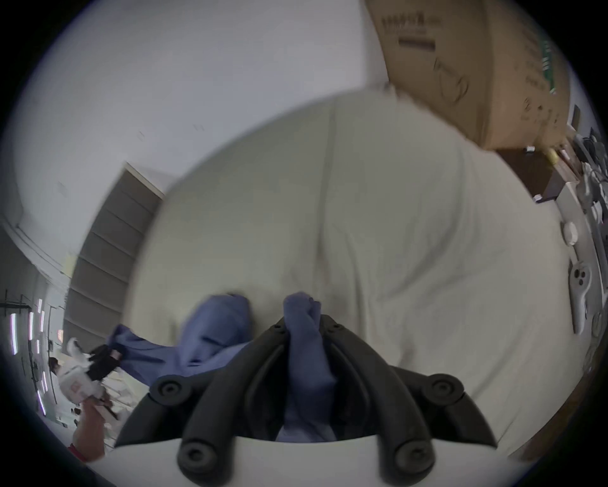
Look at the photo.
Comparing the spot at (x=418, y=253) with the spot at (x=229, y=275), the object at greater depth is the spot at (x=229, y=275).
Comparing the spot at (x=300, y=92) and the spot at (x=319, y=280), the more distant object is the spot at (x=300, y=92).
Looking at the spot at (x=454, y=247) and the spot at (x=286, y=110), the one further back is the spot at (x=286, y=110).
